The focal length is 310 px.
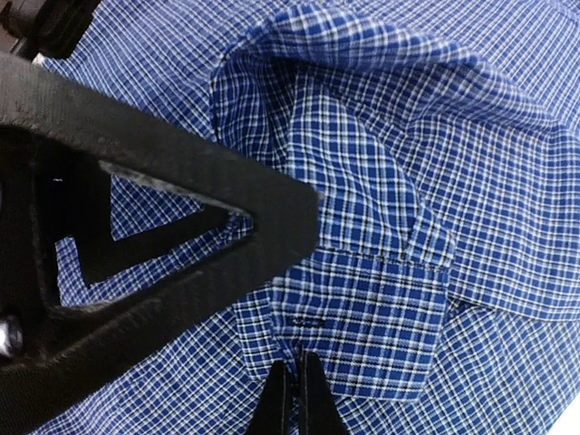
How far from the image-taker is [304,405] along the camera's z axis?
73 mm

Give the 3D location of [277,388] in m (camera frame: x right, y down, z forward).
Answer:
(-0.001, 0.053, 0.086)

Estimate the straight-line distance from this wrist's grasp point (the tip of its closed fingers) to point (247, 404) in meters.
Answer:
0.028

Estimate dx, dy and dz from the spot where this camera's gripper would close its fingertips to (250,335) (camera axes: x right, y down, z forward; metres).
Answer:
(-0.015, 0.002, 0.039)

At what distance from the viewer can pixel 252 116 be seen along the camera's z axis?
13.4cm

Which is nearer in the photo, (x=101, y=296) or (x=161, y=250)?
(x=161, y=250)

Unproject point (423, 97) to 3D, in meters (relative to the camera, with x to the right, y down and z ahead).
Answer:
(0.066, -0.055, 0.129)

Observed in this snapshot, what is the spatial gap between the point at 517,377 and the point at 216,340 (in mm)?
157

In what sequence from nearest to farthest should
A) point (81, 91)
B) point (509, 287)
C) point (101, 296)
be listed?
point (81, 91) < point (509, 287) < point (101, 296)

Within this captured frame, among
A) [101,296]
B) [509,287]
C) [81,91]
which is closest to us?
[81,91]

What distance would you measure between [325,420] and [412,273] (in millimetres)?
79

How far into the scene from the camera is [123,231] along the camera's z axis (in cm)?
17.2

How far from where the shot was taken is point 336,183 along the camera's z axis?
0.421 feet

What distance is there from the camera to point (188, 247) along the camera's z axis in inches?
6.31

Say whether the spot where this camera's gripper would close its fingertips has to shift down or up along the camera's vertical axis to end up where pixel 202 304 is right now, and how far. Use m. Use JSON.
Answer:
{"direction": "up", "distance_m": 0.035}

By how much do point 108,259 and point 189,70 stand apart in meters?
0.131

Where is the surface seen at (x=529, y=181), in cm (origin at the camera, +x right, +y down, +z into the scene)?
(13.1, -1.8, 12.9)

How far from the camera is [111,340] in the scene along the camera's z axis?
4.5cm

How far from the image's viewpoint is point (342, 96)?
14.9 centimetres

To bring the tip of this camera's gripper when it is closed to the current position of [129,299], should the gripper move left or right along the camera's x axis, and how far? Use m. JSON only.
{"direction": "left", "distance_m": 0.029}

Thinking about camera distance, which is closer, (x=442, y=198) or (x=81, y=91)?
(x=81, y=91)

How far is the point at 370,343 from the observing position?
119 mm

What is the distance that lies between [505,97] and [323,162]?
9.3 centimetres

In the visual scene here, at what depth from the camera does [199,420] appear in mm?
141

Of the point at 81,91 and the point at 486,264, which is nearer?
the point at 81,91

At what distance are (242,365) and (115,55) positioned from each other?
242 mm

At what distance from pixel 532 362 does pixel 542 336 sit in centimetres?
1.4
